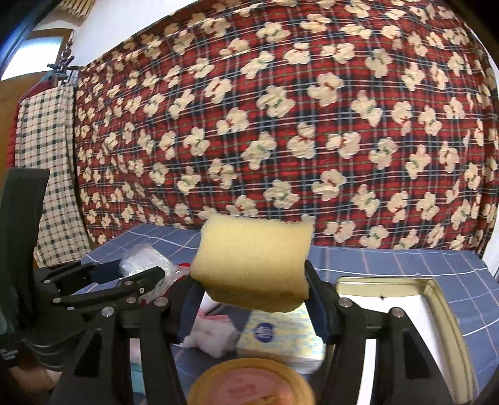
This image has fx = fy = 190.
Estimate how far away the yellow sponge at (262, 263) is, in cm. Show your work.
Physical span ≈ 5.6 cm
Opposite edges: (193, 259), (304, 266)
Span in the image = √((304 - 193)² + (266 - 259)²) = 111 px
Distance from the camera = focal length · physical span / span in the image = 190 · 5.6 / 111 = 9.6 cm
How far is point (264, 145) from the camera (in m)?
0.389
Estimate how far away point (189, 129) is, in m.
0.423
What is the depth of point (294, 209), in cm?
43.7
